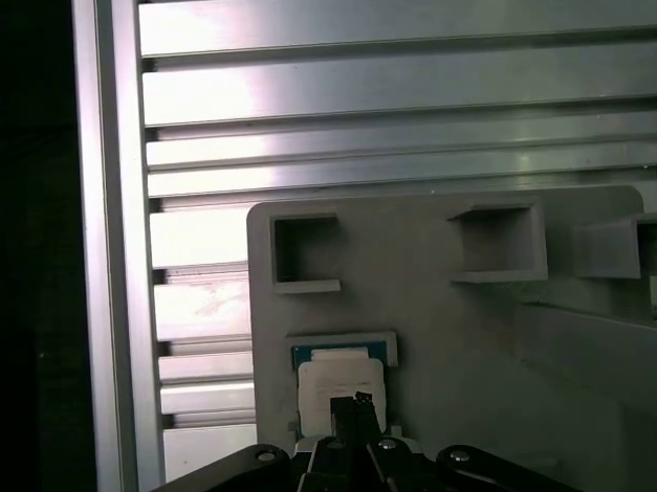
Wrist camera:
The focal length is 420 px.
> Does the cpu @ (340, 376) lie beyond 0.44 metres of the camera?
nope
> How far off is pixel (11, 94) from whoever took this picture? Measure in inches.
42.0 inches
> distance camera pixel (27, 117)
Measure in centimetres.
106.5 centimetres
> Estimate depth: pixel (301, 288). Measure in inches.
7.3 inches
